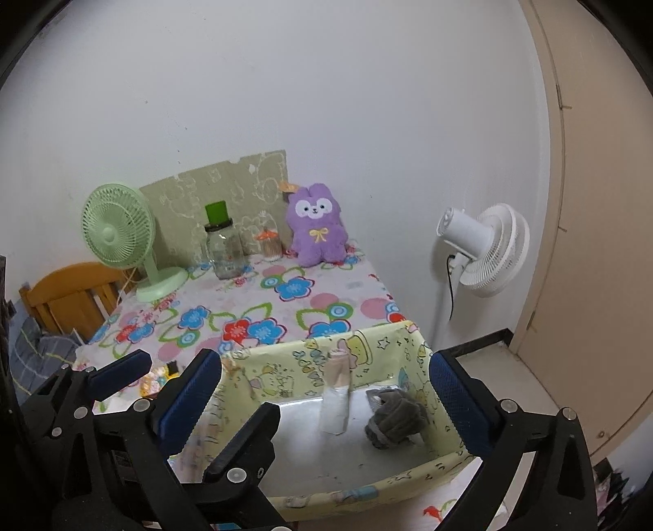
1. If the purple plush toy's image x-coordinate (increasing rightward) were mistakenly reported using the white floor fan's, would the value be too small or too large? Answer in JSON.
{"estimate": "too large"}
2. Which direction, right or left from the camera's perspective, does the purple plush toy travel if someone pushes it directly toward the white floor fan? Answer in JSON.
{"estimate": "right"}
